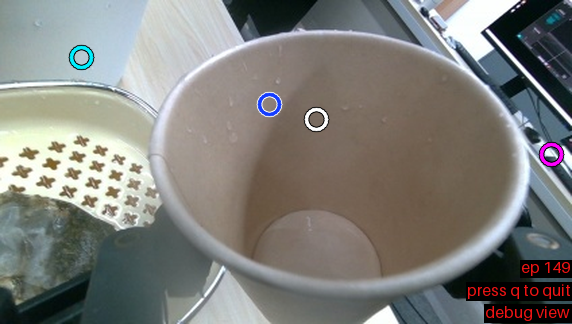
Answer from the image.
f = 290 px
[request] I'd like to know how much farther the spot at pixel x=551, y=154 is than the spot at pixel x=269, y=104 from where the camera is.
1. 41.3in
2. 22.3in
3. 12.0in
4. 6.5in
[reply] 1
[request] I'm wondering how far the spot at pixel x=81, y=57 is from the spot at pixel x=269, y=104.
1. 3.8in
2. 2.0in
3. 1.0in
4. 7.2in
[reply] 4
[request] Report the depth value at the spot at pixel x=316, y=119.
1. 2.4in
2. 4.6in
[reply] 2
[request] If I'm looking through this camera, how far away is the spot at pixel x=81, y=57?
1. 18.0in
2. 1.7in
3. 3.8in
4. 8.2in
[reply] 4
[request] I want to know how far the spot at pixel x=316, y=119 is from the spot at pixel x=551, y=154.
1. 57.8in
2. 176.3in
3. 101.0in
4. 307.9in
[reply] 1
